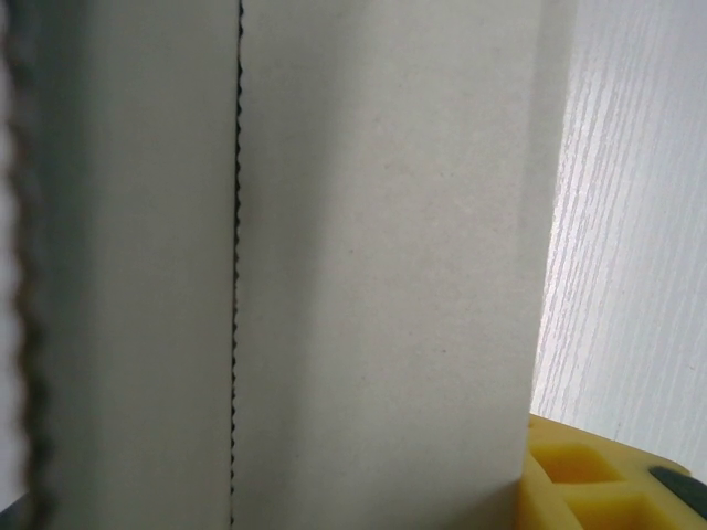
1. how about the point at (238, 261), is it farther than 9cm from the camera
No.
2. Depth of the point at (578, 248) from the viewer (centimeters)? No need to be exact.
Around 15cm.
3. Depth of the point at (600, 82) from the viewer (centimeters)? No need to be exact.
Around 15cm.
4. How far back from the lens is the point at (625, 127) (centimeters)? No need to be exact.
Around 15cm.
